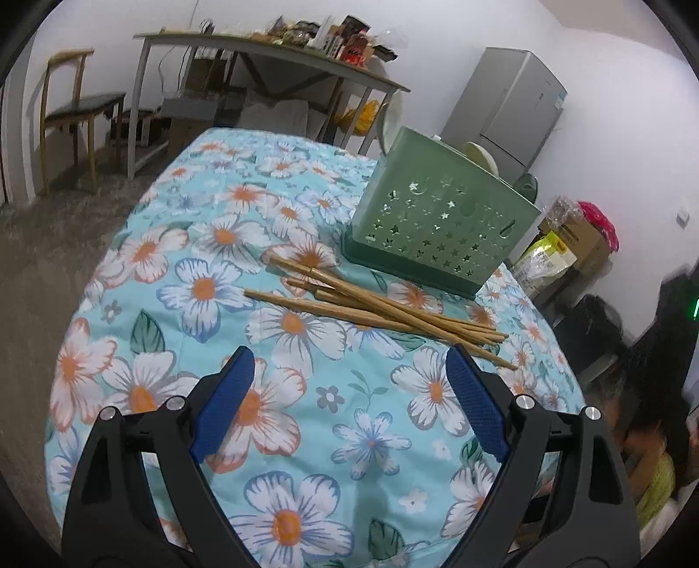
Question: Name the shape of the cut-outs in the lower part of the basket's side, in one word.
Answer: Stars

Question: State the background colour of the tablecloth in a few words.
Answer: Light blue

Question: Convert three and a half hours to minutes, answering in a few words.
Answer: 210 minutes

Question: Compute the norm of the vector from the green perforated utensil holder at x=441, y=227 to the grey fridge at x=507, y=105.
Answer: 199.8 centimeters

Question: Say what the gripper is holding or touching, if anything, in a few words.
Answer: Nothing, it's empty

